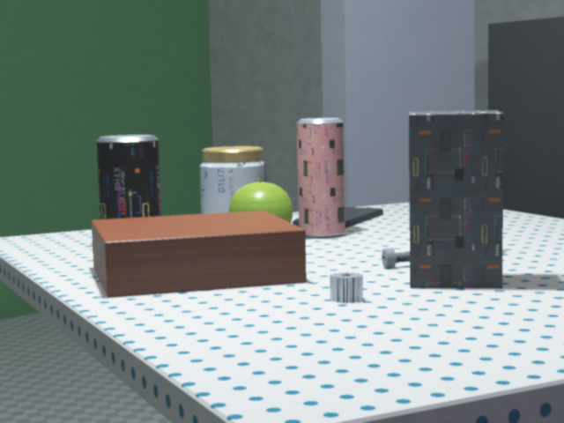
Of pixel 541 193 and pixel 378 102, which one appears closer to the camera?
pixel 541 193

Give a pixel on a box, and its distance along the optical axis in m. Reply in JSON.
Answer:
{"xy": [196, 253], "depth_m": 0.867}

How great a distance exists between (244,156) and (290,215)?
0.122 m

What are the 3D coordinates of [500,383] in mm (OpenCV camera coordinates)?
(126, 100, 588)

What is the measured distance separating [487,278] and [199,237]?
0.806ft

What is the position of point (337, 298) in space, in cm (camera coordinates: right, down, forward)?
(4.5, 7.0, 81.4)

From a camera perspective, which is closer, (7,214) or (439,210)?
(439,210)

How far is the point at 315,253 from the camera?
1049mm

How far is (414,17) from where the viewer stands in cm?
248.3

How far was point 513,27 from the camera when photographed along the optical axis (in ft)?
4.787

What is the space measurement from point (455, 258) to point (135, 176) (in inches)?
14.96

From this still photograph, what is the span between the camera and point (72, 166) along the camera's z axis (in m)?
4.372

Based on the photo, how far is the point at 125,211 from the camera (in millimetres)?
1075

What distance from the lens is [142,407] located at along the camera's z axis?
300.2 centimetres

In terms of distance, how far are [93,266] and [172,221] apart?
0.093 meters

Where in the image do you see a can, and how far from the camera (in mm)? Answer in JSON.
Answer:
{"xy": [129, 176], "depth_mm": 1071}

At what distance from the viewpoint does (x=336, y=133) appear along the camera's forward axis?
1.131 metres

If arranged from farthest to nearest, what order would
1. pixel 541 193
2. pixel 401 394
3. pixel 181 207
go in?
1. pixel 181 207
2. pixel 541 193
3. pixel 401 394

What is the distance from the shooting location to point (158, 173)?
3.599 ft
